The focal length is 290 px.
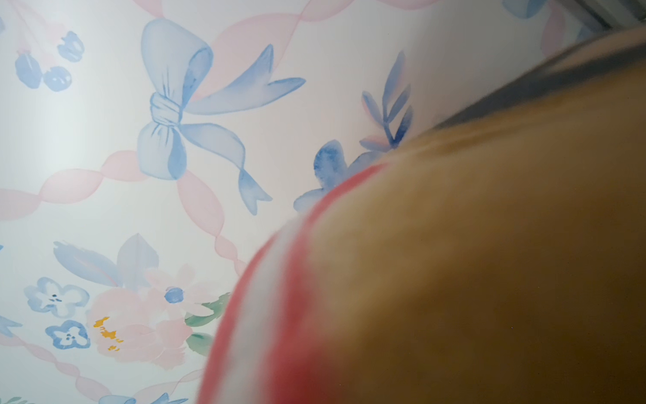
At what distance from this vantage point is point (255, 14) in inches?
10.16

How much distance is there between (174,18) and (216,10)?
0.120 ft

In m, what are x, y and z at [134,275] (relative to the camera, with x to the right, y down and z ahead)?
(-0.250, 0.090, 0.343)

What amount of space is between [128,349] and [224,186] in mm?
311

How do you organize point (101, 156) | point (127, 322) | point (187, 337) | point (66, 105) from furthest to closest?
point (187, 337) → point (127, 322) → point (101, 156) → point (66, 105)

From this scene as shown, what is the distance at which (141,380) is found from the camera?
17.45 inches

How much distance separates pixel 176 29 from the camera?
241mm

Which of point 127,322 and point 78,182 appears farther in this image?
point 127,322

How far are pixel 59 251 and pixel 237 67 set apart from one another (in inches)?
11.53

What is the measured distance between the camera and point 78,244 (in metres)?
0.301

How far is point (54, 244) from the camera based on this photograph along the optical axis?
0.958 feet

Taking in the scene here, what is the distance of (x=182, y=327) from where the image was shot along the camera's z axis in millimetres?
413

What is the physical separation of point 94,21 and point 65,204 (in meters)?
0.180

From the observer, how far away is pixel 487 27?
34.3 cm

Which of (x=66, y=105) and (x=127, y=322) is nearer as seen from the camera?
(x=66, y=105)

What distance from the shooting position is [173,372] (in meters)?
0.456

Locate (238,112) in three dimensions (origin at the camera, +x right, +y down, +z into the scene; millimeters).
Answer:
(-89, -86, 292)

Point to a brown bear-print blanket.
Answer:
[505, 291]
